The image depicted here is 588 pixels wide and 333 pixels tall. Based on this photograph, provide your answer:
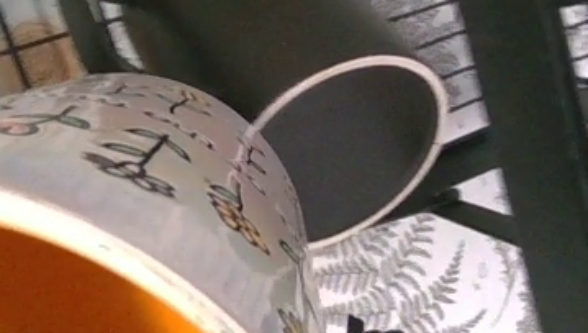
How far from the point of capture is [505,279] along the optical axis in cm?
39.4

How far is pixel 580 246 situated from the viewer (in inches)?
3.97

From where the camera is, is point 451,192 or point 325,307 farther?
point 325,307

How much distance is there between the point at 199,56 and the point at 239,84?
0.02 metres

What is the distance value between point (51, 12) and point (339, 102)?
151 mm

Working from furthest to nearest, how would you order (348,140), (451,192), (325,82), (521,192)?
(451,192) → (348,140) → (325,82) → (521,192)

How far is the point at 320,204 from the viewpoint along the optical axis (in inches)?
9.32

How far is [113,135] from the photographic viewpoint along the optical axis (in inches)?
3.56

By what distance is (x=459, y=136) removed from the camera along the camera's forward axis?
13.60 inches

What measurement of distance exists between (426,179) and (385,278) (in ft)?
0.34

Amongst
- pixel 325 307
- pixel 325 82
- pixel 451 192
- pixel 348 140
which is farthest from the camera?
pixel 325 307

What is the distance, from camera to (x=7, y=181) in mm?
64

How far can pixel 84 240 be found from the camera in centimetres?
6.1

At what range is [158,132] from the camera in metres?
0.10

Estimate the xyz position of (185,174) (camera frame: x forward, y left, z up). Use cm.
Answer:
(8.9, 1.4, -0.1)

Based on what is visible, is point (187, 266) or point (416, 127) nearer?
point (187, 266)

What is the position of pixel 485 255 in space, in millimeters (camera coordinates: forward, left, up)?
(388, -105, -48)

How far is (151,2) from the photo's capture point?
243 millimetres

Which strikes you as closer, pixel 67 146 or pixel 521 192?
pixel 67 146

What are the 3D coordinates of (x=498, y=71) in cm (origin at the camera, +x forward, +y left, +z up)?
(10.1, -3.0, 1.4)

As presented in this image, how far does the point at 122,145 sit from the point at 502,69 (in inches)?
2.13

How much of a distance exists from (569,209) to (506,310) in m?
0.32
